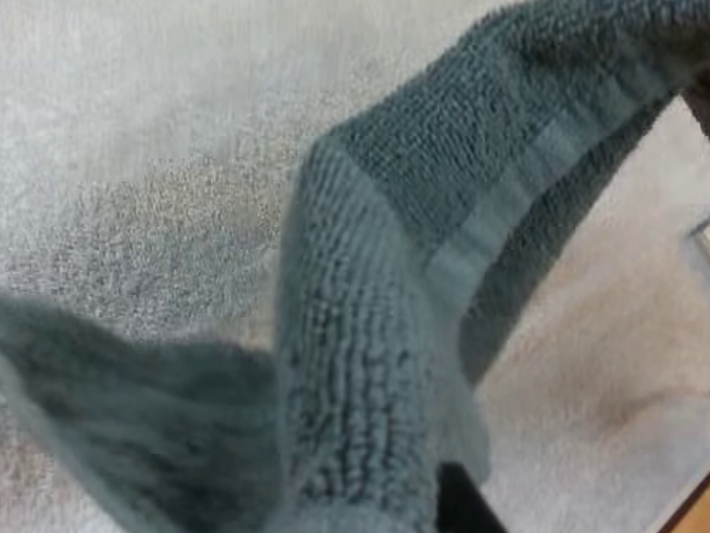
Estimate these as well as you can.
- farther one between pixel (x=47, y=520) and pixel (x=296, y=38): Pixel (x=296, y=38).
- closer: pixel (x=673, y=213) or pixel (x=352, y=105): Pixel (x=352, y=105).
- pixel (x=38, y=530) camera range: 13.5 inches.
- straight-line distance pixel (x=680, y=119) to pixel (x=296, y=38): 11.9 inches.
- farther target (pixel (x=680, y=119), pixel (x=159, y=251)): Pixel (x=680, y=119).
